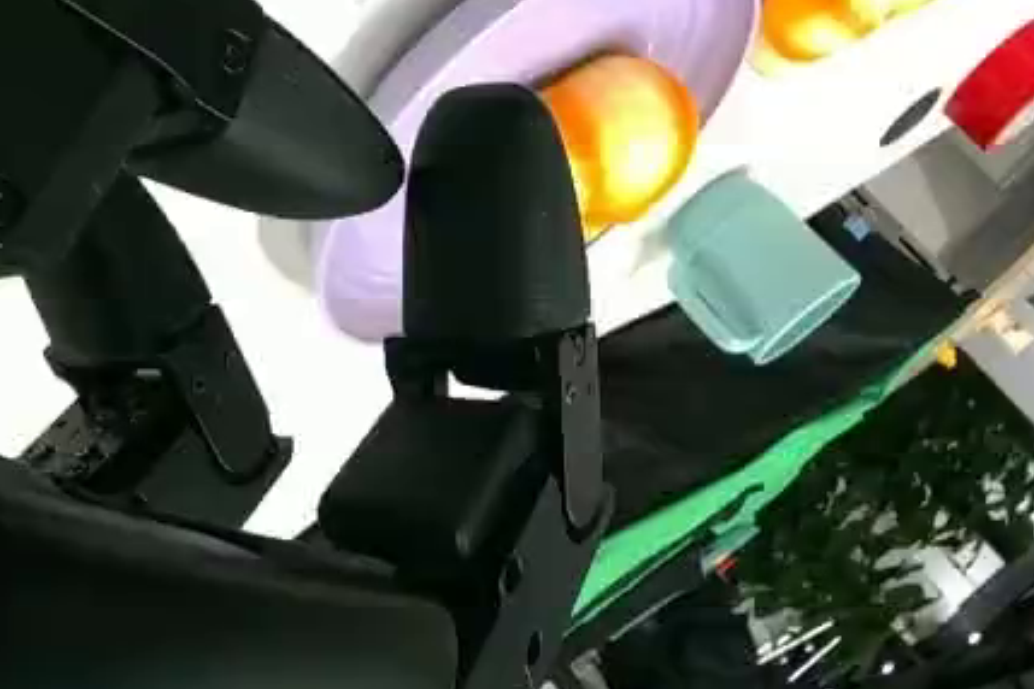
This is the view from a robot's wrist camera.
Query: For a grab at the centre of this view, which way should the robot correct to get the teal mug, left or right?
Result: right
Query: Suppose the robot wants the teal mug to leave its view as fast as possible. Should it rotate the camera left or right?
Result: left
